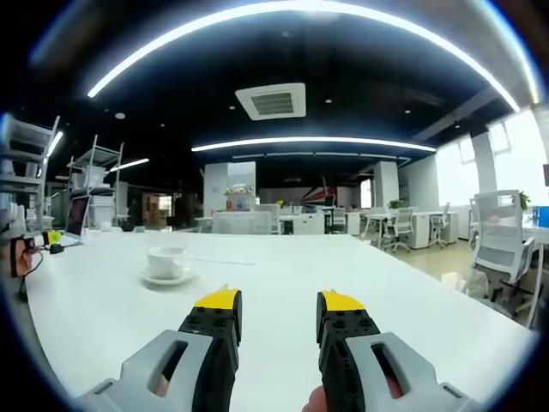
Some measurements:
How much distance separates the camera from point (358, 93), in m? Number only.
2.181
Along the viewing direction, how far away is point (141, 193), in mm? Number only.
4541
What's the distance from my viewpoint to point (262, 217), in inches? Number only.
50.6
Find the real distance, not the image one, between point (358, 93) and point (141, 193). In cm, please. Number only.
620.8
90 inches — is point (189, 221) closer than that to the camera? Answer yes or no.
no
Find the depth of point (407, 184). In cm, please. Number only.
505.6
